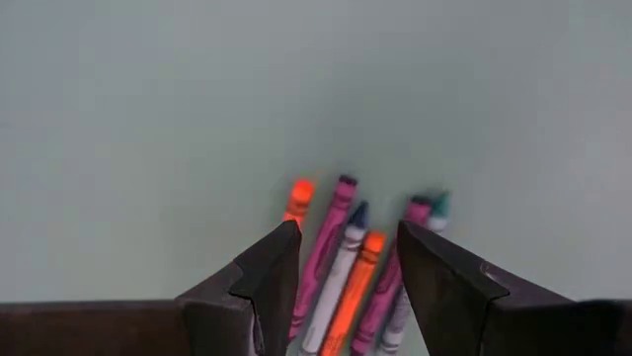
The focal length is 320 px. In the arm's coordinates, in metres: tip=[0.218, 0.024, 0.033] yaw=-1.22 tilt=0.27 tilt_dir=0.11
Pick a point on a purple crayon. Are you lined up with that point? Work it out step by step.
Purple crayon: at (314, 271)
Going straight down, the gripper lands at: (339, 222)
Gap right in the picture ~ -0.011 m
Gap up in the picture ~ -0.022 m
Picture right, in the arm's axes = (cos(yaw), sin(yaw)) = (cos(-1.22), sin(-1.22)) = (0.344, -0.939)
Picture up, in the arm's axes = (-sin(yaw), cos(yaw)) = (0.939, 0.344)
Move = gap right * picture right + gap up * picture up = -0.011 * (0.344, -0.939) + (-0.022) * (0.939, 0.344) = (-0.024, 0.003) m
Goal = tip + move = (0.218, 0.024) + (-0.024, 0.003) = (0.194, 0.027) m
Length of the move = sqrt((-0.024)**2 + 0.003**2) = 0.024 m
Lined up (within 0.02 m)? 0.024 >= 0.02, so no
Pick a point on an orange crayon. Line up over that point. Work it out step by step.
Orange crayon: at (362, 270)
Going straight down, the gripper lands at: (339, 222)
Gap right in the picture ~ 0.010 m
Gap up in the picture ~ -0.021 m
Picture right, in the arm's axes = (cos(yaw), sin(yaw)) = (cos(-1.22), sin(-1.22)) = (0.344, -0.939)
Picture up, in the arm's axes = (-sin(yaw), cos(yaw)) = (0.939, 0.344)
Move = gap right * picture right + gap up * picture up = 0.010 * (0.344, -0.939) + (-0.021) * (0.939, 0.344) = (-0.016, -0.017) m
Goal = tip + move = (0.218, 0.024) + (-0.016, -0.017) = (0.202, 0.007) m
Length of the move = sqrt((-0.016)**2 + (-0.017)**2) = 0.023 m
Lined up to begin with (within 0.02 m)? 0.023 >= 0.02, so no
